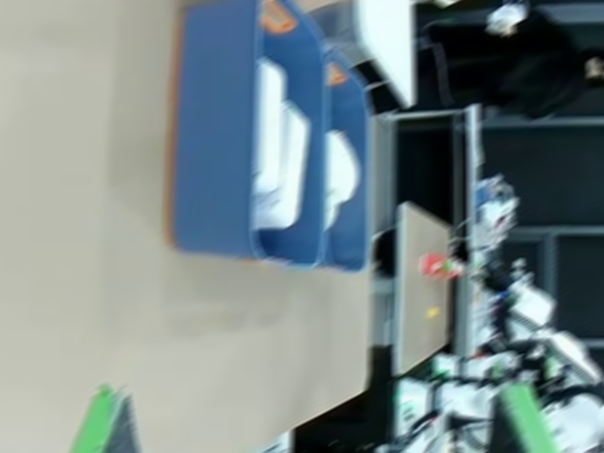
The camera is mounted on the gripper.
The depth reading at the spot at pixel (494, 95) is 3.77 m.
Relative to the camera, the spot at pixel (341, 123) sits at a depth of 0.94 m.
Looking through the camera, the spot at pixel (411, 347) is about 2.33 m away.
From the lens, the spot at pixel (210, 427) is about 0.67 m away.
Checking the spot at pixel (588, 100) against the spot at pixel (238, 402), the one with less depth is the spot at pixel (238, 402).
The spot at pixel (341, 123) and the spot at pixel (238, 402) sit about 0.43 m from each other.
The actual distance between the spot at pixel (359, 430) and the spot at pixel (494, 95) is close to 2.39 m.
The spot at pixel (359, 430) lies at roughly 2.20 m from the camera.
